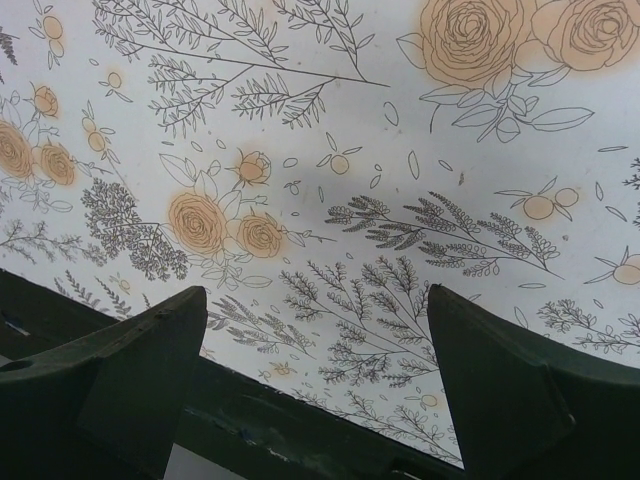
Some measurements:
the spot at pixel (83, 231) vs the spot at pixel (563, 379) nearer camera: the spot at pixel (563, 379)
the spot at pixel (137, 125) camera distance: 22 cm
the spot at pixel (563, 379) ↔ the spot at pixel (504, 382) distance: 2 cm
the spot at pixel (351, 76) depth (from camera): 17 cm
